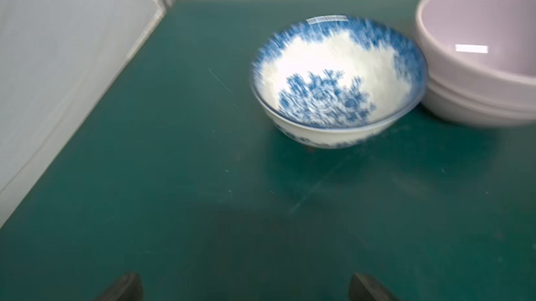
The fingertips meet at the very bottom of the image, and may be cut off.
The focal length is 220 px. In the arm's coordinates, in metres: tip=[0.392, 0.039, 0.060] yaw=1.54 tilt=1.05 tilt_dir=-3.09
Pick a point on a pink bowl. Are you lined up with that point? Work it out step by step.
Pink bowl: at (488, 23)
Going straight down, the gripper lands at: (258, 295)
Error right in the image ≈ 0.197 m
Error up in the image ≈ 0.174 m
Image right, in the arm's axes = (cos(yaw), sin(yaw)) = (cos(1.54), sin(1.54)) = (0.031, 1.000)
Image up, in the arm's axes = (-sin(yaw), cos(yaw)) = (-1.000, 0.031)
Move = error right · image right + error up · image up = 0.197 · (0.031, 1.000) + 0.174 · (-1.000, 0.031) = (-0.168, 0.202) m
New position = tip + move = (0.392, 0.039) + (-0.168, 0.202) = (0.224, 0.241) m
Length of the move = √((-0.168)² + 0.202²) = 0.263 m
Lined up (within 0.02 m)? 0.263 ≥ 0.02, so no
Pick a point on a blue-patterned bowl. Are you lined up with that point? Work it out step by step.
Blue-patterned bowl: at (339, 72)
Going straight down, the gripper lands at: (258, 295)
Error right in the image ≈ 0.084 m
Error up in the image ≈ 0.170 m
Image right, in the arm's axes = (cos(yaw), sin(yaw)) = (cos(1.54), sin(1.54)) = (0.031, 1.000)
Image up, in the arm's axes = (-sin(yaw), cos(yaw)) = (-1.000, 0.031)
Move = error right · image right + error up · image up = 0.084 · (0.031, 1.000) + 0.170 · (-1.000, 0.031) = (-0.167, 0.089) m
New position = tip + move = (0.392, 0.039) + (-0.167, 0.089) = (0.225, 0.128) m
Length of the move = √((-0.167)² + 0.089²) = 0.189 m
Lined up (within 0.02 m)? 0.189 ≥ 0.02, so no
